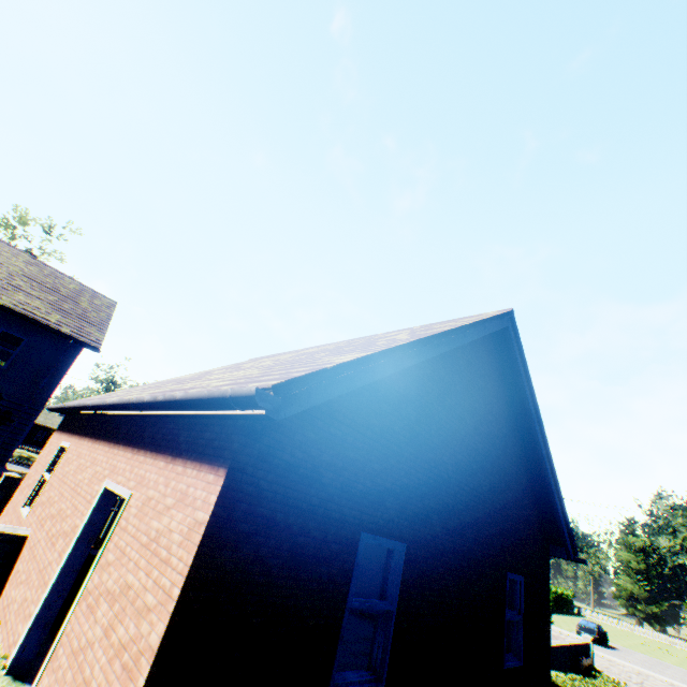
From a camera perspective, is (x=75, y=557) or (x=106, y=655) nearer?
(x=106, y=655)

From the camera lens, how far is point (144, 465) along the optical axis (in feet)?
14.8

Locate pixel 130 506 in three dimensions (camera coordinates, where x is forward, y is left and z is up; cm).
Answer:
(415, 258, -197)

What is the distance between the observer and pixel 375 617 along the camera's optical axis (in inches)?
445

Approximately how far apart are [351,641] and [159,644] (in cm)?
839

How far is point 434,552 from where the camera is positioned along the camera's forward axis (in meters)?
5.41

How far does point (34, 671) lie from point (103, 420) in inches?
152

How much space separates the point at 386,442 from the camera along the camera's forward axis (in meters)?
4.92

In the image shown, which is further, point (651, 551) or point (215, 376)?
point (651, 551)

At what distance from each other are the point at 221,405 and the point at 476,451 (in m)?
5.67

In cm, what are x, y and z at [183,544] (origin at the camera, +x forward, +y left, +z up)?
(304, 142, -178)

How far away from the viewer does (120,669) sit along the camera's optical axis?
2.75 m

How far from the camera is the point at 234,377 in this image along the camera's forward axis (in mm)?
5066

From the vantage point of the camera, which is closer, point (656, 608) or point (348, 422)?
point (348, 422)

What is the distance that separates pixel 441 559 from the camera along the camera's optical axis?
5531 mm

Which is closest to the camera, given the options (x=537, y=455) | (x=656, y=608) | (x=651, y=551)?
(x=537, y=455)

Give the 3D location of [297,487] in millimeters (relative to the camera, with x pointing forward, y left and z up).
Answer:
(3709, 493, -1559)

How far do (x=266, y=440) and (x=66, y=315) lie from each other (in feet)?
66.8

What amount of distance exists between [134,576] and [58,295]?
2162 centimetres

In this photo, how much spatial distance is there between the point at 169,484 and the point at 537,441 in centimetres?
819

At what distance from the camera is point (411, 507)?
16.9ft

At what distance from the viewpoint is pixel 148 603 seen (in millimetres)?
2943

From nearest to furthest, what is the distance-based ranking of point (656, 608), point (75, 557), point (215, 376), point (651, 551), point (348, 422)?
point (348, 422), point (75, 557), point (215, 376), point (656, 608), point (651, 551)
